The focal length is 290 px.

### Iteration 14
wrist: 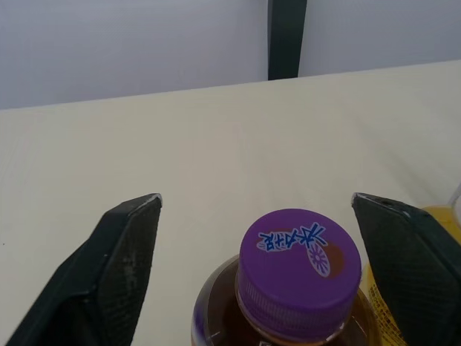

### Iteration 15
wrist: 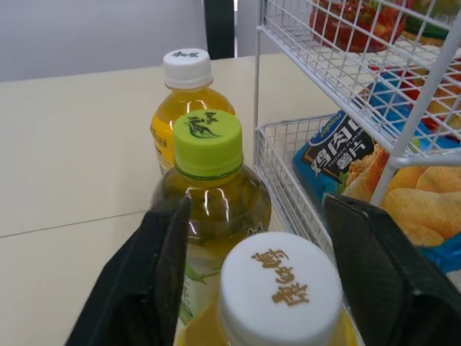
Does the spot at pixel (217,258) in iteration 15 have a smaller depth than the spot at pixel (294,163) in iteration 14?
Yes

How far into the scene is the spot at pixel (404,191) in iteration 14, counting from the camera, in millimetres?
287mm

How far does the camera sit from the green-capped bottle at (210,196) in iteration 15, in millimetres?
124mm

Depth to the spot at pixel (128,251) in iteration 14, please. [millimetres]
69mm

